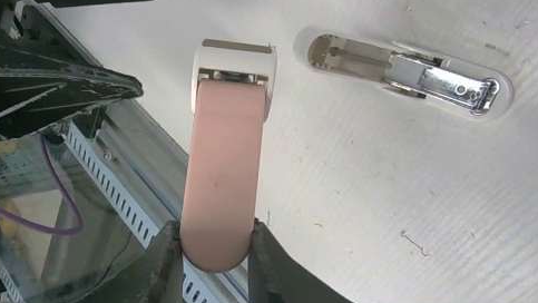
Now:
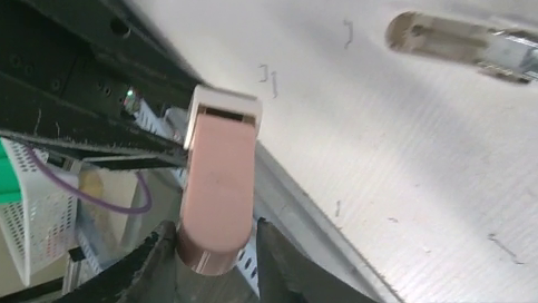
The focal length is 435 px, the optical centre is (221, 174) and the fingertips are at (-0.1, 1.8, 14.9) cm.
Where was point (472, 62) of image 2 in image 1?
[380, 80]
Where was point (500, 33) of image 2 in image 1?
[400, 56]
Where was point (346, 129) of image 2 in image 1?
[274, 143]
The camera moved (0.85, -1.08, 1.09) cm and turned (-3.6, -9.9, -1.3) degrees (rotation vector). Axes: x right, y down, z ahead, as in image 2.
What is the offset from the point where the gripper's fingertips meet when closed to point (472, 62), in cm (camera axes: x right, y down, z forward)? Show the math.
Match in image 1: (380, 80)
Lens distortion: small
Corrected for the turn = (380, 80) rotated by (3.6, 9.9, 1.3) degrees = (478, 46)
Parallax in y = 46 − 62 = -16 px
Pixels from centre = 46 − 174 = -128 px
Depth = (focal length × move down − pixels from centre × move ahead) / parallax = (435 × (-1.08) − (-128) × 1.09) / (-16) = (-469.8 − (-139.52)) / (-16) = -330.28 / (-16) = 20.6 cm
Right of the camera ≈ 12.1 cm
Down from the camera ≈ -5.4 cm
Offset = (right, down, depth) − fingertips = (12.1, -5.4, 20.6) − (-0.1, 1.8, 14.9) = (12.2, -7.2, 5.7) cm
Between the fingers? no
